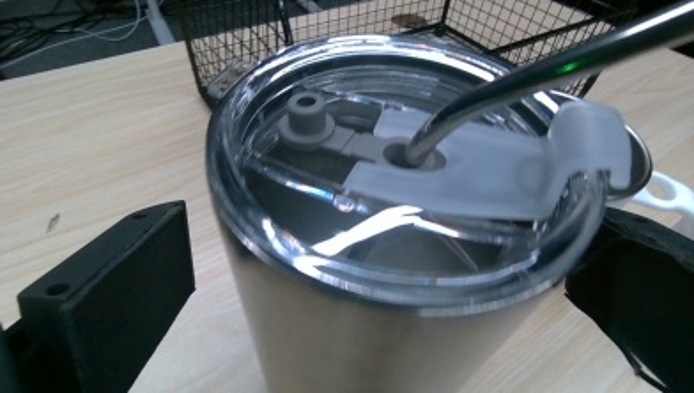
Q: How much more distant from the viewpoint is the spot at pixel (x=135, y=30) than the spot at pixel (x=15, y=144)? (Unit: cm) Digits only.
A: 149.5
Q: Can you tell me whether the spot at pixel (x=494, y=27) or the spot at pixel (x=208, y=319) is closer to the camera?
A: spot at pixel (x=208, y=319)
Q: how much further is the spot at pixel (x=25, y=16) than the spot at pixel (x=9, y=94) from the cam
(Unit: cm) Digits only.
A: 149.4
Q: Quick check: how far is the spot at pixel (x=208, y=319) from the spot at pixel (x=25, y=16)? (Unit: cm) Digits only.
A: 240.2
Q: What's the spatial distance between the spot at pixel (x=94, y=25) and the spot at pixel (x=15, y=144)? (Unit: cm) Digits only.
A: 195.4
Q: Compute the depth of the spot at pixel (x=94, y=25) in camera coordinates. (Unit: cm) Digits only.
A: 183.7
